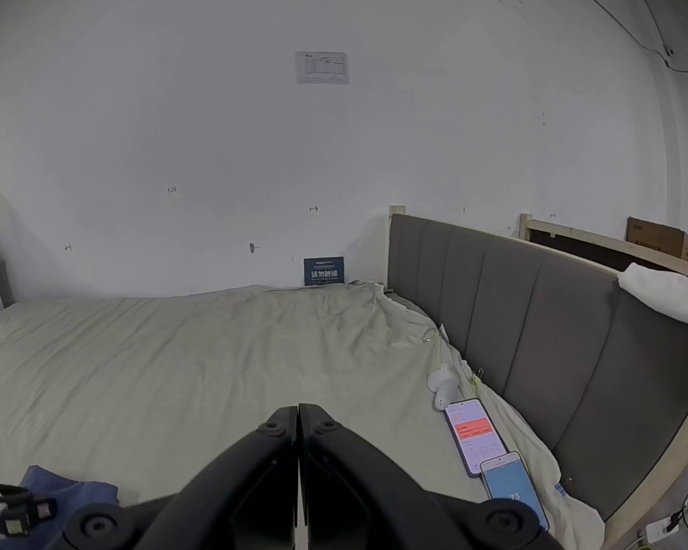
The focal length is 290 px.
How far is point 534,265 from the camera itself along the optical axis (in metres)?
0.426

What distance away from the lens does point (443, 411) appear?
48.5cm

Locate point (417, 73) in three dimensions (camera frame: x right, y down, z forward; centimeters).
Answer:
(37.5, -93.8, 110.8)

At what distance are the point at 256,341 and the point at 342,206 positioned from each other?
2.351ft

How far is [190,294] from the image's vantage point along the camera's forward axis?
1.088 meters

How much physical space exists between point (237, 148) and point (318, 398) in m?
1.012

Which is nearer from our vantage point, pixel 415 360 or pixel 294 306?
pixel 415 360

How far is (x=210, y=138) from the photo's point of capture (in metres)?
1.016

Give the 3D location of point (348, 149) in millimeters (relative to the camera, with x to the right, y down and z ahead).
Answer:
(31, -534, 1153)

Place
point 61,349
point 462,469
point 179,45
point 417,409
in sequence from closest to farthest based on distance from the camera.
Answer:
point 462,469, point 417,409, point 61,349, point 179,45

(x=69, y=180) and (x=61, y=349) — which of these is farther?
(x=69, y=180)

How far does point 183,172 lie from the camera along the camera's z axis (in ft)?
3.366

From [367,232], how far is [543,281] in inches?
35.86

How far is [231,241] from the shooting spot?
1.148 meters

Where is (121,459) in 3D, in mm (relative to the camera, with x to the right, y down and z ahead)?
(-359, 312, 306)

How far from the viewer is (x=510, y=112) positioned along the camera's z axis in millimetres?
1237

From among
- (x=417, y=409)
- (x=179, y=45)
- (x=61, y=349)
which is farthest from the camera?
(x=179, y=45)

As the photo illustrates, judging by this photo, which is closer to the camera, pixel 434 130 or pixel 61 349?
pixel 61 349

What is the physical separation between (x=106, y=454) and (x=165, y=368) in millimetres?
278

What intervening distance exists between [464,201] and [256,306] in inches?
42.53

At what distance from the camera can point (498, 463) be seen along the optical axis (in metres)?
0.346

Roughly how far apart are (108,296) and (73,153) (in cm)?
74.6

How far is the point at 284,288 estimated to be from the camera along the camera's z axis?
117.7cm
